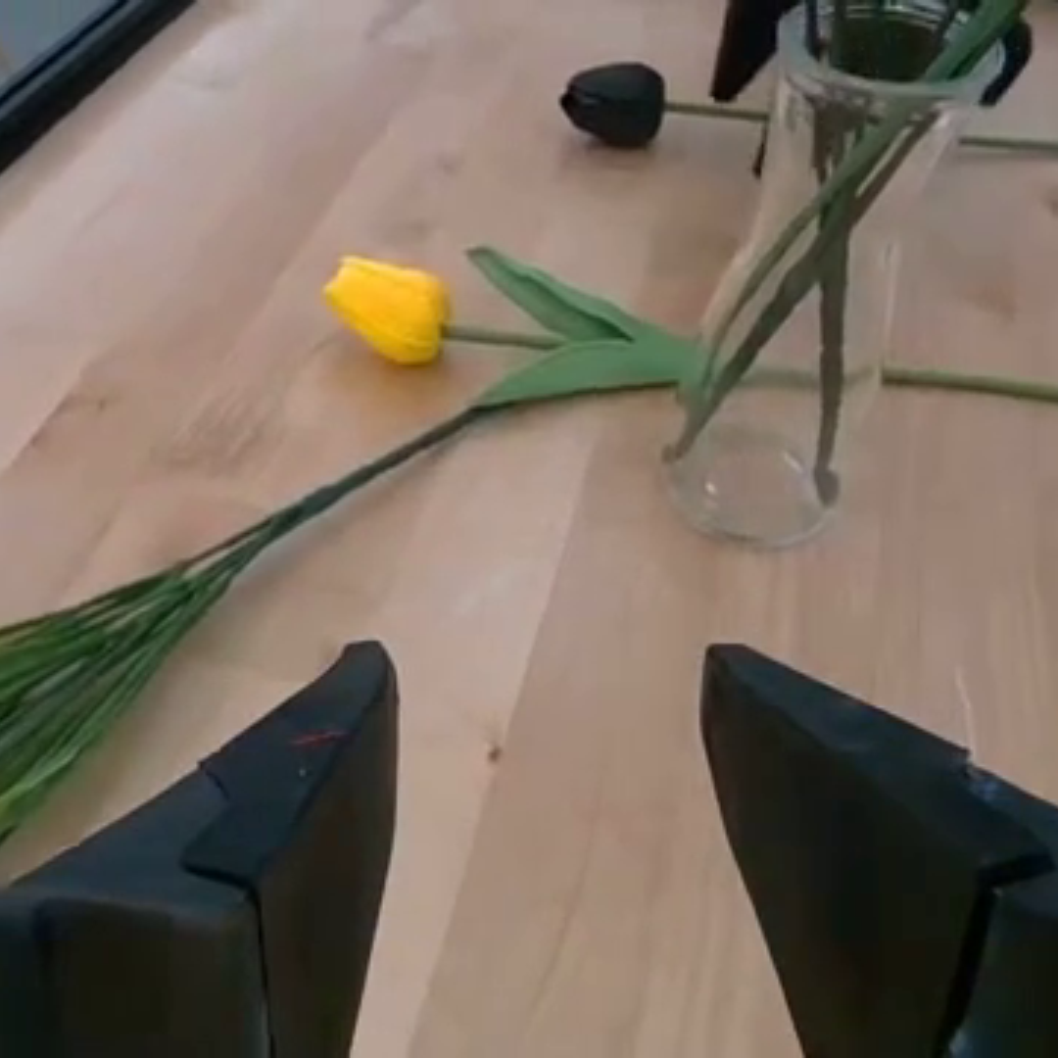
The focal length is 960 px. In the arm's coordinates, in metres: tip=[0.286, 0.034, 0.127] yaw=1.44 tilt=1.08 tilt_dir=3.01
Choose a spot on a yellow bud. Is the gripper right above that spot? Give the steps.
Yellow bud: at (386, 310)
Spot straight below the gripper: (506, 1035)
Error right in the image ~ -0.037 m
Error up in the image ~ 0.222 m
Image right, in the arm's axes = (cos(yaw), sin(yaw)) = (cos(1.44), sin(1.44)) = (0.130, 0.991)
Image up, in the arm's axes = (-sin(yaw), cos(yaw)) = (-0.991, 0.130)
Move = error right * image right + error up * image up = -0.037 * (0.130, 0.991) + 0.222 * (-0.991, 0.130) = (-0.225, -0.008) m
Goal = tip + move = (0.286, 0.034) + (-0.225, -0.008) = (0.061, 0.026) m
Distance to move = sqrt((-0.225)**2 + (-0.008)**2) = 0.225 m
Lined up (within 0.02 m)? 0.225 >= 0.02, so no
